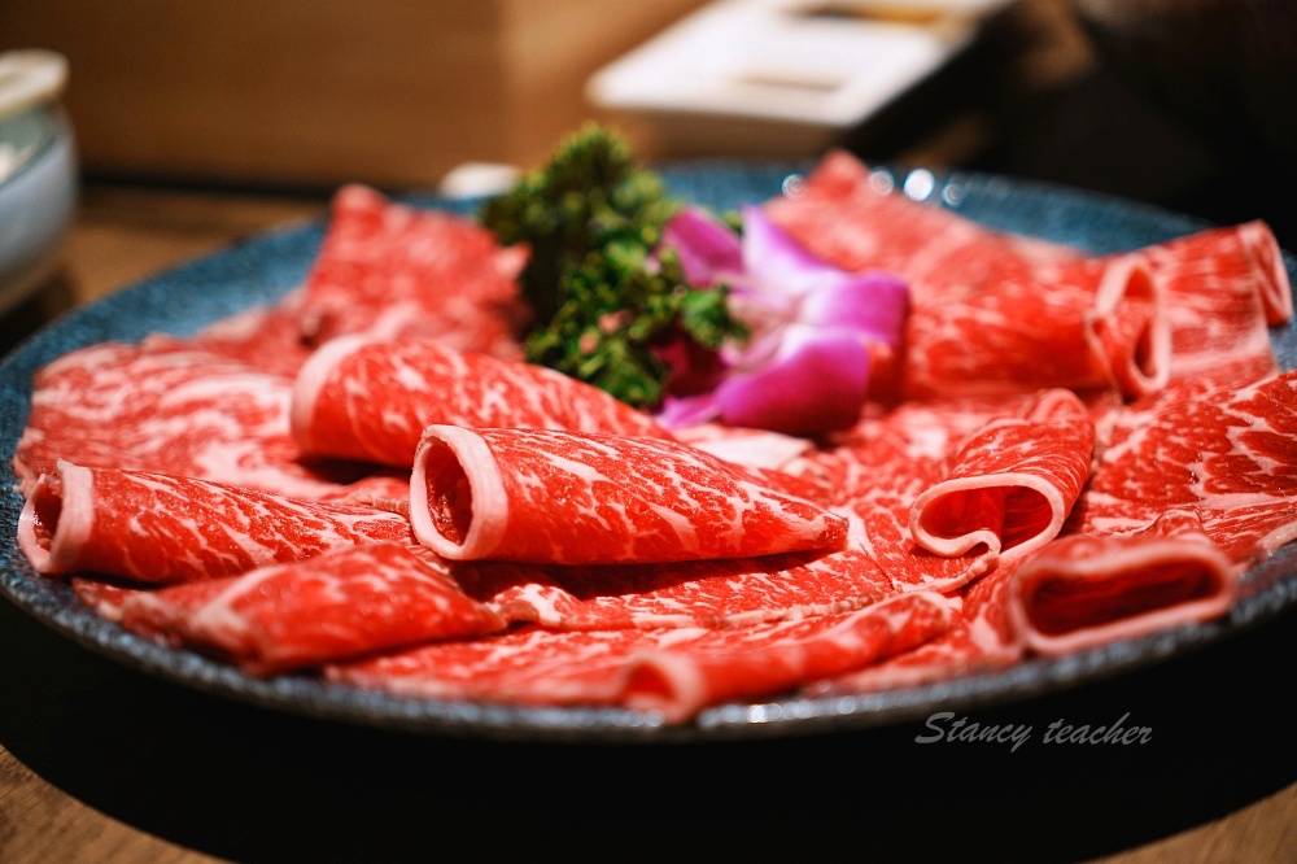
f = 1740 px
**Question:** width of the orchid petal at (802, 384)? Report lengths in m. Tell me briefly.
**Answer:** For the orchid petal at (802, 384), the width is 0.021 m.

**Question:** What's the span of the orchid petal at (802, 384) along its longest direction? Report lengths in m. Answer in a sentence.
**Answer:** The longest side of the orchid petal at (802, 384) is approximately 0.031 m.

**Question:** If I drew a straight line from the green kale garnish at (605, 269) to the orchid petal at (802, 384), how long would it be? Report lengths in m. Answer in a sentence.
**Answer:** The segment joining the green kale garnish at (605, 269) and the orchid petal at (802, 384) has a length of 0.053 m.

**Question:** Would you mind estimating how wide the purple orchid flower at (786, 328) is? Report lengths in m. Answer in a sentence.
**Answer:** To fit around the purple orchid flower at (786, 328), the fingers should spread 0.055 m.

